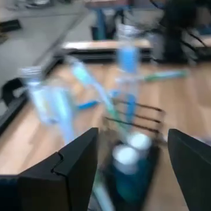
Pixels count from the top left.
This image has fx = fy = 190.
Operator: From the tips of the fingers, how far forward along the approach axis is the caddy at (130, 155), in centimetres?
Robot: Estimated 7.7 centimetres.
